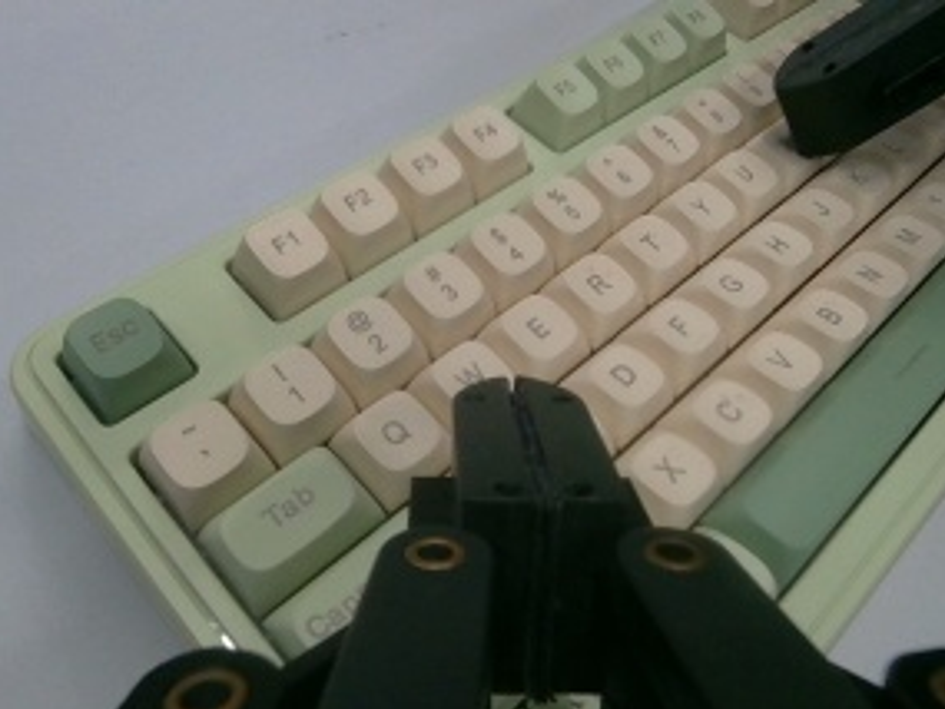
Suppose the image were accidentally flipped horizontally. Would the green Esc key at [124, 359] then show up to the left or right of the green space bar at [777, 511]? Right.
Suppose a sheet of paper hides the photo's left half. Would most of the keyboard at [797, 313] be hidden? No.
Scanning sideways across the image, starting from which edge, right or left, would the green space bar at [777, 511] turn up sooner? Right.
